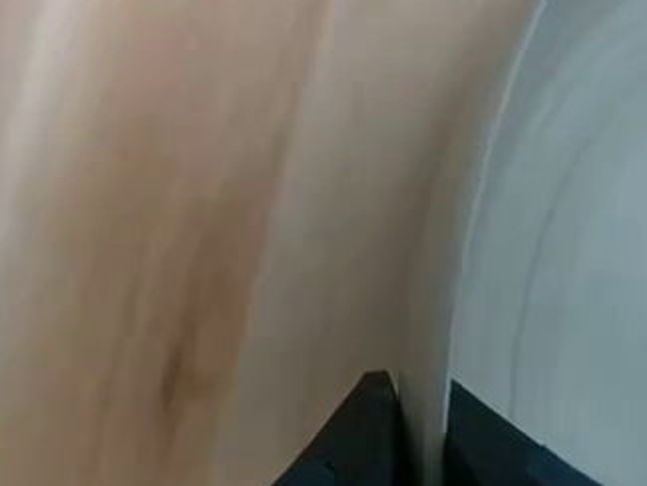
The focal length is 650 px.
Q: How far away does the spot at [319, 381] sit from the point where this was shot, in cm?
A: about 11.7cm
Q: Can you tell how far the spot at [160, 178] is from the camera, in cm?
A: about 10.7cm
Q: What's the distance from my viewpoint to the spot at [136, 273], in cm?
A: about 10.5cm
